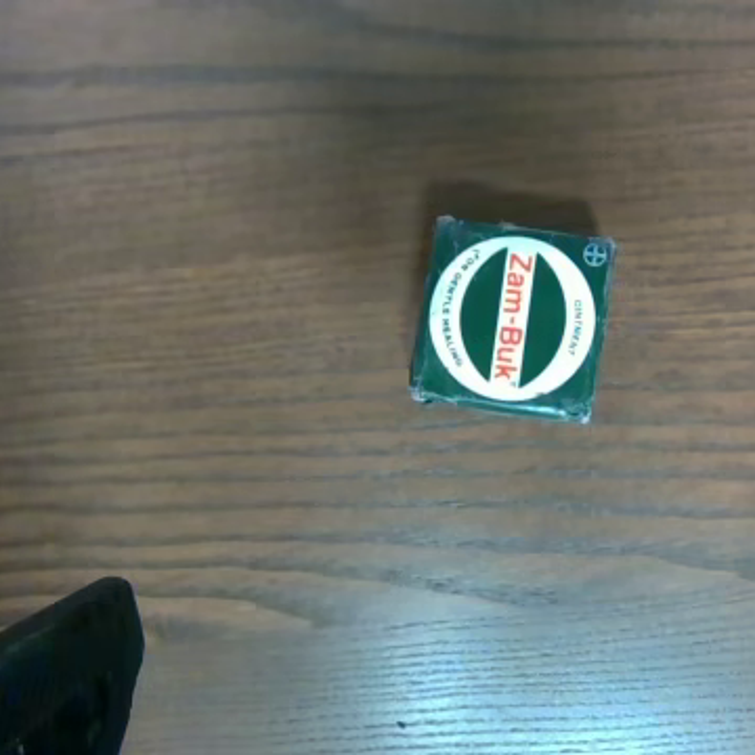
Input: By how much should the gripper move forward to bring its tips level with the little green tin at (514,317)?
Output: 0.146m.
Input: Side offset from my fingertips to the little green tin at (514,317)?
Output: 0.018m to the right.
